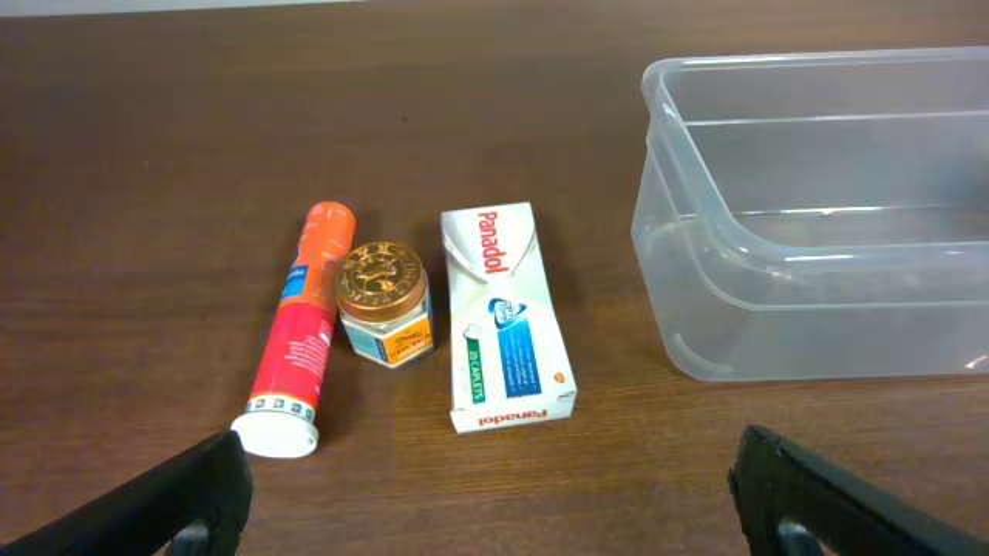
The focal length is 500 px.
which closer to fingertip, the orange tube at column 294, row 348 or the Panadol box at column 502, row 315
Panadol box

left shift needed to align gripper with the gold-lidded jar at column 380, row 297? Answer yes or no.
Yes

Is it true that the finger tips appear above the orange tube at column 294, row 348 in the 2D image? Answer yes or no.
No

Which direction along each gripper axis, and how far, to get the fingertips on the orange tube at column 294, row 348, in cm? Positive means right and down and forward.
(-8.9, 5.3, 11.4)

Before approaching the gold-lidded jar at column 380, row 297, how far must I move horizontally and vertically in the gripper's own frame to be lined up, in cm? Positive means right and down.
(-5.0, 3.1)

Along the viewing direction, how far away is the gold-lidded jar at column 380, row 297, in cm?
21.8

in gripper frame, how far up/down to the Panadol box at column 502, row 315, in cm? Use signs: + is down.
4.3

